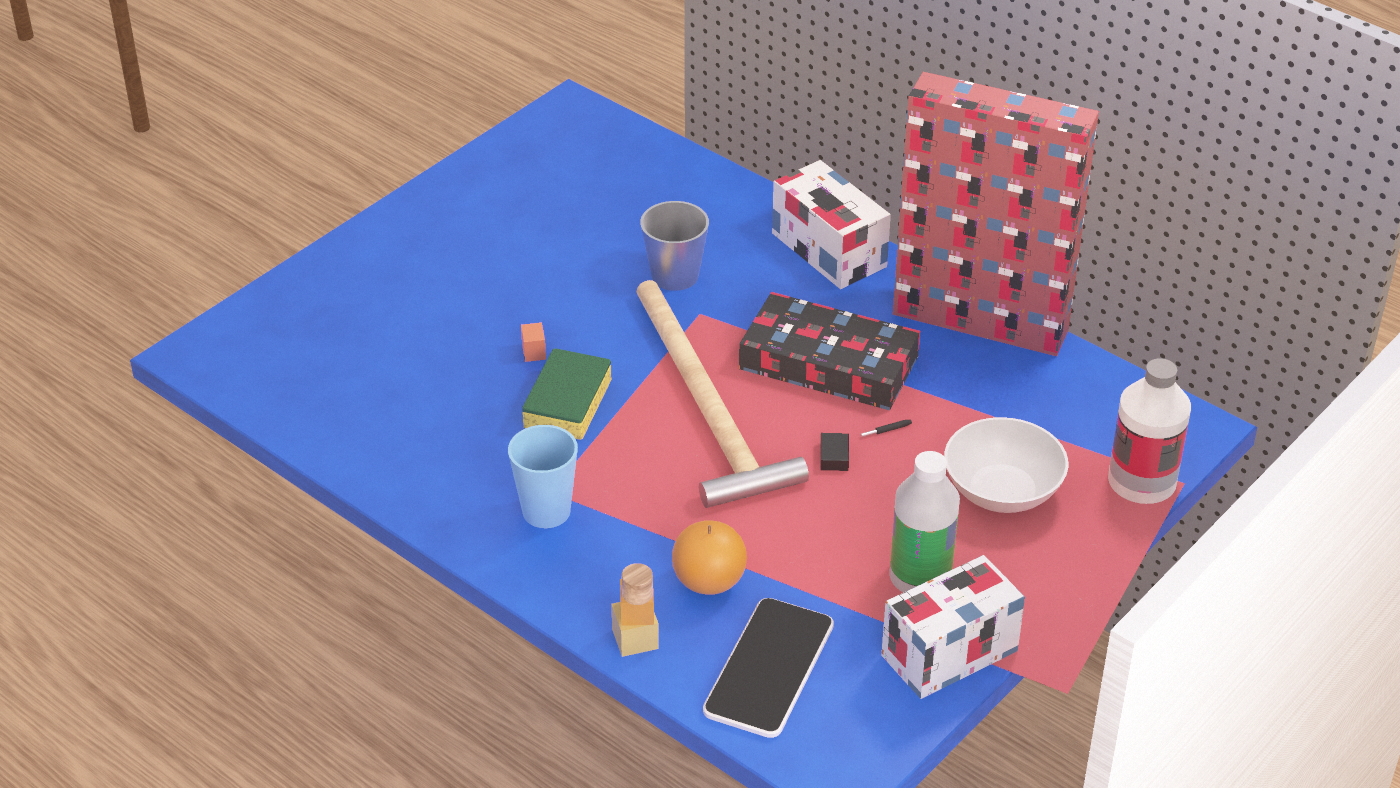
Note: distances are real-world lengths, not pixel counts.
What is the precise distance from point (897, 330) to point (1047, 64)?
416 mm

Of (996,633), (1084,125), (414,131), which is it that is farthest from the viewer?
(414,131)

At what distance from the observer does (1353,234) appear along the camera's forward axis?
8.492 ft

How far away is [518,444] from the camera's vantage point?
2368mm

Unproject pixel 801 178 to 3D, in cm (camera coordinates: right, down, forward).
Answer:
(11.5, -24.4, 269.5)

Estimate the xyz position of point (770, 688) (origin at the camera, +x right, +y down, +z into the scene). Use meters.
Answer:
(0.066, 0.275, 2.223)

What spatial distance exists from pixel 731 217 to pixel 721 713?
756mm

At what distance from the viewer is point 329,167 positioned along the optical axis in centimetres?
399.3

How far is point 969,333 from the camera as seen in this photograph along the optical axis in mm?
2611

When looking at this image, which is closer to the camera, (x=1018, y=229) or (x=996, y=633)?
(x=996, y=633)

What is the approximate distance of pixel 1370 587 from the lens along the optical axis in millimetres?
2175

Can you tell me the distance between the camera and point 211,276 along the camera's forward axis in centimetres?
377.9

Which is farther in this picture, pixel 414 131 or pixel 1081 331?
pixel 414 131

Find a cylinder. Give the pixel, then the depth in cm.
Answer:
[637, 584], 220.3 cm

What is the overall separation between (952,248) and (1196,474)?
352 millimetres

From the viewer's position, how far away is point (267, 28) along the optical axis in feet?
14.120

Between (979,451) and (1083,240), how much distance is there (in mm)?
511

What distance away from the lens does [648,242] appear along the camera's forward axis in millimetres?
2627
